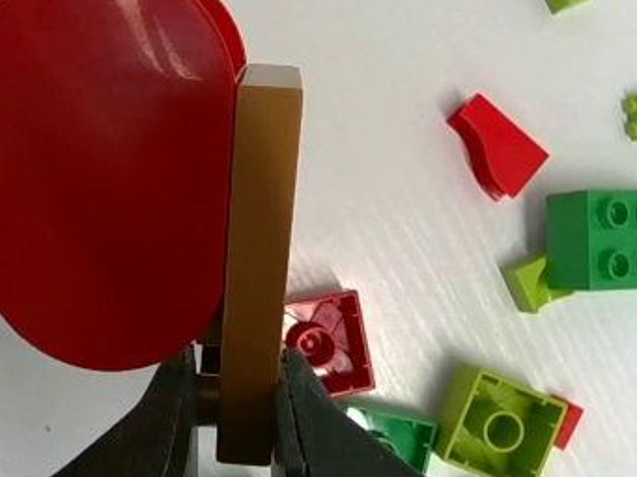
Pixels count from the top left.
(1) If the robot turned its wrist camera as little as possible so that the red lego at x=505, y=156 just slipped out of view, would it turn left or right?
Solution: left
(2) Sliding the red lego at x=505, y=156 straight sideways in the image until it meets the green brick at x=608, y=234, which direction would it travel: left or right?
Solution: right
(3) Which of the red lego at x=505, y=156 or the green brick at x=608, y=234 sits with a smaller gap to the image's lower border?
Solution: the green brick
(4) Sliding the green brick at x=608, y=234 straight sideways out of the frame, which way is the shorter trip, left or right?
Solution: right
